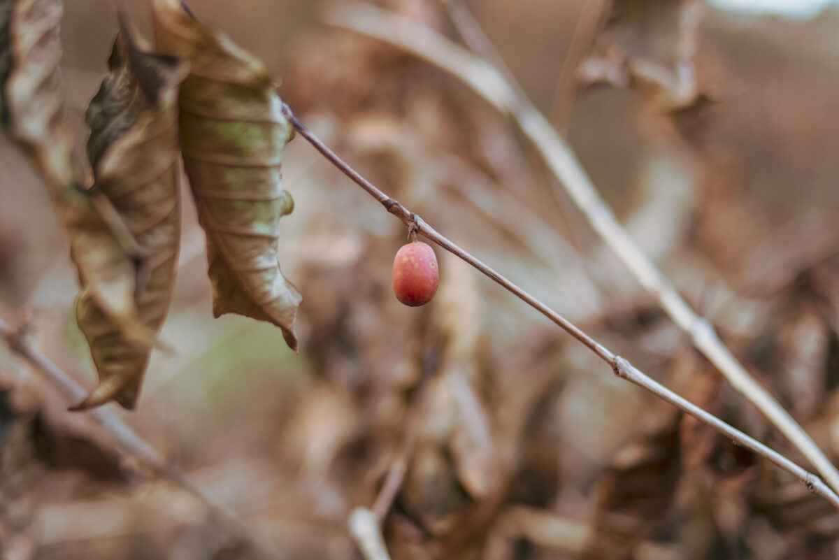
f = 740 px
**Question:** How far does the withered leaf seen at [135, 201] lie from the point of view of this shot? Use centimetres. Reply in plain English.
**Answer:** The range from the camera to the withered leaf seen at [135, 201] is 14.5 centimetres.

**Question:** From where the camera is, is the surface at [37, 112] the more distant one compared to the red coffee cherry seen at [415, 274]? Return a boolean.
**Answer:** False

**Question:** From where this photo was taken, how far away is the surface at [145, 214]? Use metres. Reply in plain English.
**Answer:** In camera coordinates, the surface at [145, 214] has a depth of 0.146 metres.

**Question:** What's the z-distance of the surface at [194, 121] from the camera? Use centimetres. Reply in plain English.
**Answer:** Looking through the camera, the surface at [194, 121] is about 15.2 centimetres away.

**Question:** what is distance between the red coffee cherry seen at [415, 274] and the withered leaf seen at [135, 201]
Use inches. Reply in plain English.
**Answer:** Between the red coffee cherry seen at [415, 274] and the withered leaf seen at [135, 201], the distance is 2.3 inches.

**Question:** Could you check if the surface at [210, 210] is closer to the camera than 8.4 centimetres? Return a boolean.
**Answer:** False

